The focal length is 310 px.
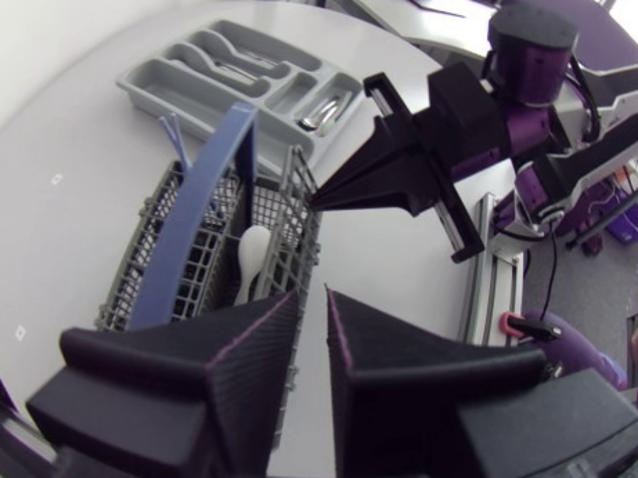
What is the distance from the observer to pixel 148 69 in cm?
42.1

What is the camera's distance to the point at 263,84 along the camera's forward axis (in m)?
0.46

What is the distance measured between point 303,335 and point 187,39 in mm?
540

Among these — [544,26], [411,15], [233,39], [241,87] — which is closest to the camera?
[544,26]

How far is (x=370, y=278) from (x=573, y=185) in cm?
28.5

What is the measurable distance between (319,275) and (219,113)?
11.82 inches

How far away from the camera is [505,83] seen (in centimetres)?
16.9

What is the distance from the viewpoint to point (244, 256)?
0.803 ft

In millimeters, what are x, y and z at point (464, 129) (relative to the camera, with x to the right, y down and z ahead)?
(79, -59, 149)

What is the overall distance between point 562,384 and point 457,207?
179 millimetres

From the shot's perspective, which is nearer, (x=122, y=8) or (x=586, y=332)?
(x=122, y=8)

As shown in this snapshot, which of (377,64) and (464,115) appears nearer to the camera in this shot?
(464,115)

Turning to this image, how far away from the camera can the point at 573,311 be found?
1.30 m

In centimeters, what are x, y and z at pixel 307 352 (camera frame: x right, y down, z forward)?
(-1.3, 12.6, 33.1)

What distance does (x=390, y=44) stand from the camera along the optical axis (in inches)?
27.85

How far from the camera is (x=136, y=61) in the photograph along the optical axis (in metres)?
0.49

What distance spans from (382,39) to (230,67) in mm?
452

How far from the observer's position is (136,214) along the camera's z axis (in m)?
0.36

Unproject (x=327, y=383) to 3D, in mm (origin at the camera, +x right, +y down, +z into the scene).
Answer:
(8, 159, 319)

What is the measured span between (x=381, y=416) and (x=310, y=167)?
39.4 centimetres

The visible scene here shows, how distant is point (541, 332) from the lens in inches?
12.82

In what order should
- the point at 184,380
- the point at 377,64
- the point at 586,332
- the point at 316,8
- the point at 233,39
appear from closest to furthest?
the point at 184,380, the point at 233,39, the point at 377,64, the point at 316,8, the point at 586,332

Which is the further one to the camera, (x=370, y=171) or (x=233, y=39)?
(x=233, y=39)
